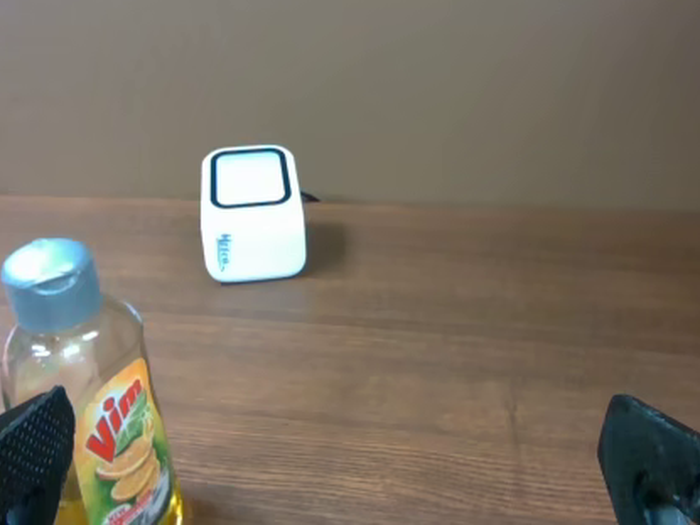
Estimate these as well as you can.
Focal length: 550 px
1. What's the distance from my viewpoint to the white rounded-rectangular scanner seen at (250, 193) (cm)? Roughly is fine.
Roughly 50 cm
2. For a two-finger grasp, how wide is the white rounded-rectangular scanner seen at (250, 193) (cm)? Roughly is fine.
Roughly 9 cm
